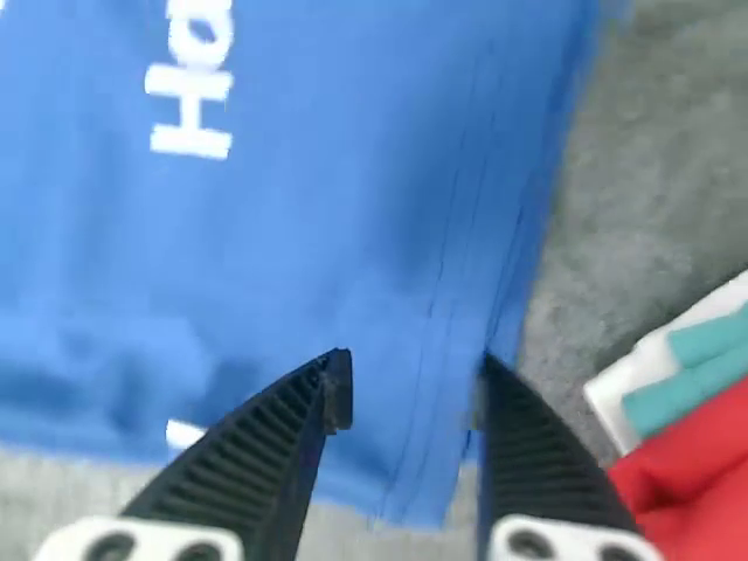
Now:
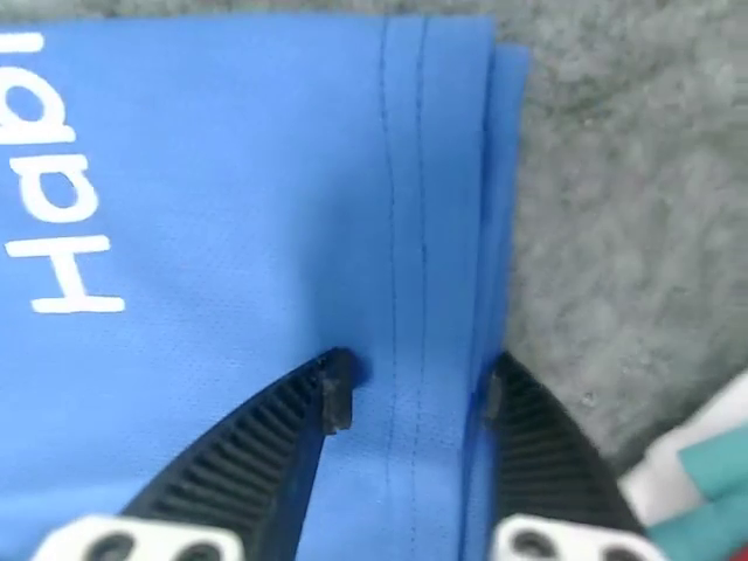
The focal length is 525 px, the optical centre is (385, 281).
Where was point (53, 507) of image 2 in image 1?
[131, 350]
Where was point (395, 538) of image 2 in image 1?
[421, 410]
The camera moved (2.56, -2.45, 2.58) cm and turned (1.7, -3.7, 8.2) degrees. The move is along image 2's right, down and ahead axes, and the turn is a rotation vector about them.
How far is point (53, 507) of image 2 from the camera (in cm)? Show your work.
Match in image 1: (131, 350)
Lens distortion: small
With the camera's turn undone = (131, 350) rotated by (-1.7, 3.7, -8.2) degrees = (183, 396)
Disparity in x = 183 - 53 = 130 px
Pixels from centre = 183 - 385 = -202 px
Depth = (focal length × move right - pixels from centre × move ahead) / disparity = (525 × 2.56 - (-202) × 2.58) / 130 = (1344 - (-521.16)) / 130 = 1865.16 / 130 = 14.3 cm
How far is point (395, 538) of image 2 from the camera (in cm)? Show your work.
Match in image 1: (421, 410)
Lens distortion: small
With the camera's turn undone = (421, 410) rotated by (-1.7, 3.7, -8.2) degrees = (475, 419)
Disparity in y = 419 - 538 = -119 px
Pixels from centre = 419 - 281 = 138 px
Depth = (focal length × move down - pixels from centre × move ahead) / disparity = (525 × (-2.45) - 138 × 2.58) / (-119) = (-1286.25 - 356.04) / (-119) = -1642.29 / (-119) = 13.8 cm
